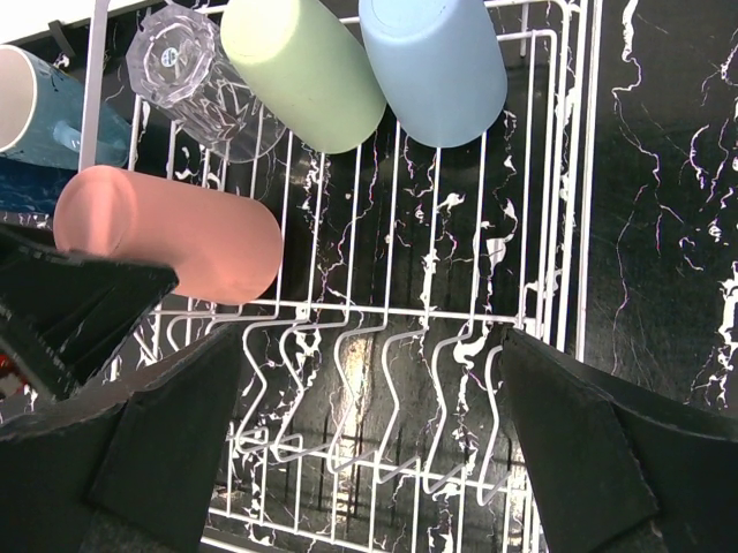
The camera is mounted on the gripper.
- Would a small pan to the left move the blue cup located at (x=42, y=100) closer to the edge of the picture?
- No
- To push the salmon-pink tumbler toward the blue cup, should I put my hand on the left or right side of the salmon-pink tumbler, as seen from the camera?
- Right
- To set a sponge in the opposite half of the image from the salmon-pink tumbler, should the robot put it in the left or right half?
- Right
